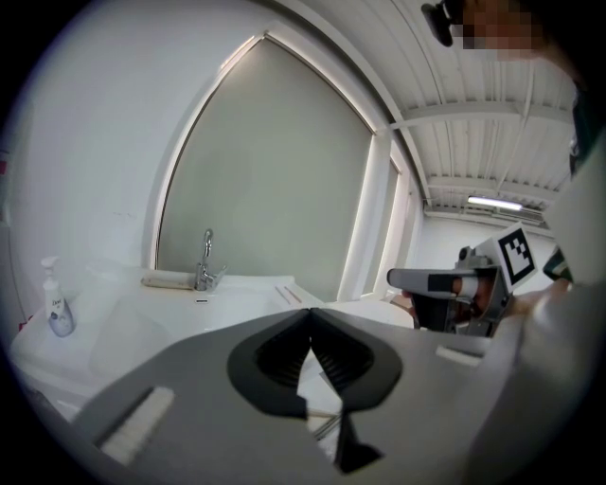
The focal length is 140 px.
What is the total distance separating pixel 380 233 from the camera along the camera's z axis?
1.934m

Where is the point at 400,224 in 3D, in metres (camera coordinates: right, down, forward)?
(1.605, -0.279, 2.120)

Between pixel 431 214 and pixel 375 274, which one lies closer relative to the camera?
pixel 375 274

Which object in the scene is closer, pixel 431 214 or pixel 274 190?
pixel 274 190

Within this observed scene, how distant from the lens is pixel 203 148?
542 millimetres

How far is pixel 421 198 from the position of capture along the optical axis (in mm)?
2855

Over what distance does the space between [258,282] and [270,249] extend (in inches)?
9.67

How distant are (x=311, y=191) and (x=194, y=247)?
2.727 ft

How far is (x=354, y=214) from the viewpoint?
1424mm

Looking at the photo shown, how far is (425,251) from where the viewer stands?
3.127m

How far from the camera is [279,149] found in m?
0.794

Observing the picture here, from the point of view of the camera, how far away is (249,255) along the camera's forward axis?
2.635ft

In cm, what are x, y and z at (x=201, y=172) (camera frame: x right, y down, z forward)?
(-50.1, -33.5, 56.6)

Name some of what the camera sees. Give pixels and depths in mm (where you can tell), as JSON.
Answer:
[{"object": "faucet", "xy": [205, 262], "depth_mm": 486}, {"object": "soap bottle", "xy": [60, 306]}]

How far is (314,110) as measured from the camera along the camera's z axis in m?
0.885

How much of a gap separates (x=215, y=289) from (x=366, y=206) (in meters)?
1.506

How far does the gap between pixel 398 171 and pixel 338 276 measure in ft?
7.053
